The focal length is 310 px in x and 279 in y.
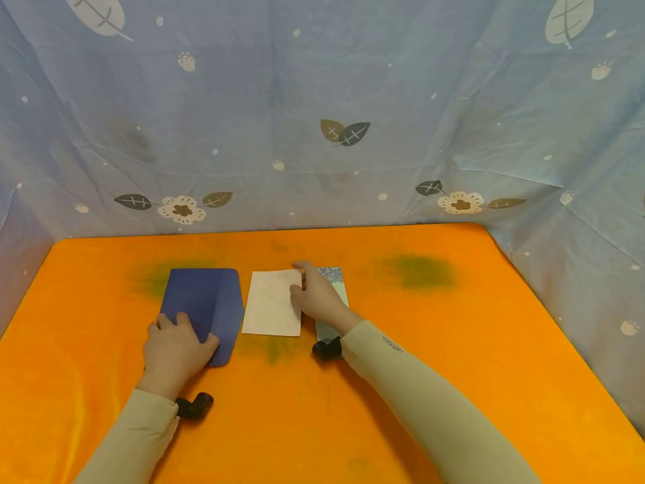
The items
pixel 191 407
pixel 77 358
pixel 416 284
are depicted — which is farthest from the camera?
pixel 416 284

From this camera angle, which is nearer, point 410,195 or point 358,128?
point 358,128

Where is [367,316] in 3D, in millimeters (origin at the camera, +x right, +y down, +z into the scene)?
(84, 157, 604)

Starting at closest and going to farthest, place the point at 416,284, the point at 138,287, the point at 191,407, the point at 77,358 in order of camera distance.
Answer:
the point at 191,407 → the point at 77,358 → the point at 138,287 → the point at 416,284

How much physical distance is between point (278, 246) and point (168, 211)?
0.246 meters

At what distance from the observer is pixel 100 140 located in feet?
1.565

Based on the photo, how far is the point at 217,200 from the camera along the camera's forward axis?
2.059ft

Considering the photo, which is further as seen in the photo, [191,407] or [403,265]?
[403,265]

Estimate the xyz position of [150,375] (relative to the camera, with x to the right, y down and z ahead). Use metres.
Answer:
(-0.229, 0.197, 0.400)

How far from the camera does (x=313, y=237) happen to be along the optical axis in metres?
0.724

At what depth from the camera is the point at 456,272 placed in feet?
2.297

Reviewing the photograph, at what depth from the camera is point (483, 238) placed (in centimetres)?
79.3

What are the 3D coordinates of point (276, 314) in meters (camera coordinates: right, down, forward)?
(-0.085, 0.148, 0.568)

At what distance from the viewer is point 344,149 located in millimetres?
581

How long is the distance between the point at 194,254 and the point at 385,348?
0.439 m

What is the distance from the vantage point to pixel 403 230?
0.776m

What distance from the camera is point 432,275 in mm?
687

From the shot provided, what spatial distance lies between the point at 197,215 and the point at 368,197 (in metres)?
0.373

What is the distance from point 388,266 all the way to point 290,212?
249mm

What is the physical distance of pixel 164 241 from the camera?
67.2cm

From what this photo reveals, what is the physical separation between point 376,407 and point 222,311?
312 millimetres

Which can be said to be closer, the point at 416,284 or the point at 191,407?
the point at 191,407

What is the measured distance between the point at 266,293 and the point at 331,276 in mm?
142
